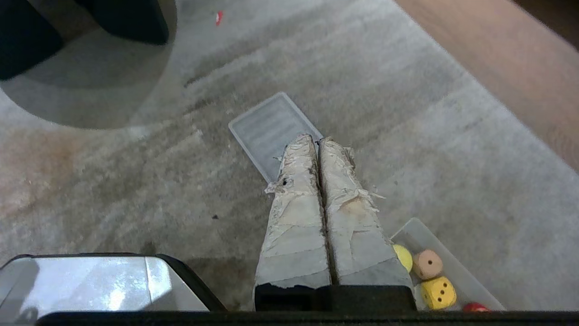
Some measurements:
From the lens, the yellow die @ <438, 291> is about 549 millimeters away.
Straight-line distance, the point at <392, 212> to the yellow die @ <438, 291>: 182 millimeters.
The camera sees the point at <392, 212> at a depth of 663 millimeters.
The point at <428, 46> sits 848 millimeters from the camera.
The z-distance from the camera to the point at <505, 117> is 742 millimeters.
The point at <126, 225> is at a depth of 693 millimeters.
